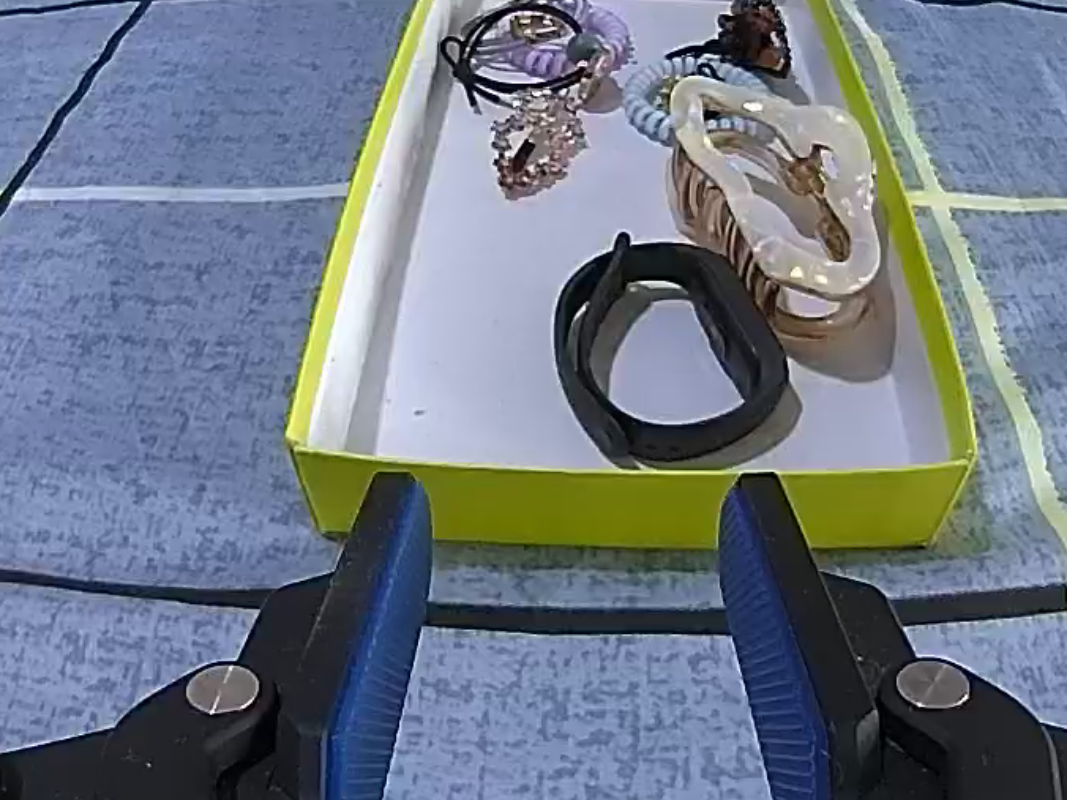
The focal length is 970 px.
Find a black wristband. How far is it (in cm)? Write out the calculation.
Position in the image: (745, 343)
Opposite edges: (571, 406), (749, 294)
Apparent span = √((749 - 571)² + (406 - 294)²) = 210 px
Real span ≈ 5.4 cm
Distance = focal length · real span / apparent span = 970 · 5.4 / 210 = 24.9 cm
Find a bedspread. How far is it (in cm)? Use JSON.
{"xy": [26, 193], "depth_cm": 31.5}
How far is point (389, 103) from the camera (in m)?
0.294
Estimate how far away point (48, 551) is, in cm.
20.7
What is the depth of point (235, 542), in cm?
21.4
